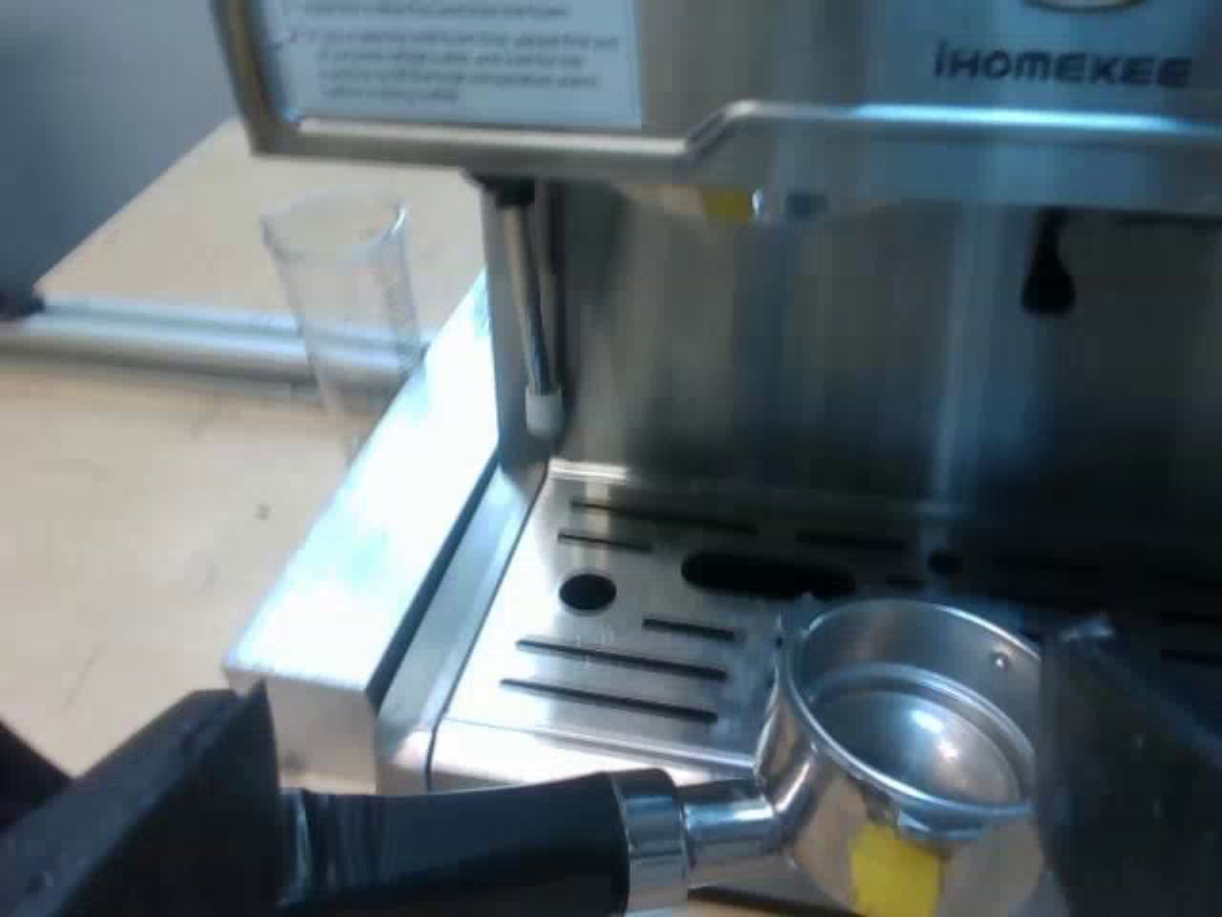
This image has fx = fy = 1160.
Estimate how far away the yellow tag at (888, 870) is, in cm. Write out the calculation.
True size ~ 1.6 cm
Edges: (852, 870), (940, 870)
Apparent size = 940 - 852 = 88 px
Depth = focal length * true size / apparent size = 1160 * 1.6 / 88 = 21.1 cm
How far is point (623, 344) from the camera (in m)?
0.382
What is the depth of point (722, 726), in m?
0.335
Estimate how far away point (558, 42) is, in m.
0.208
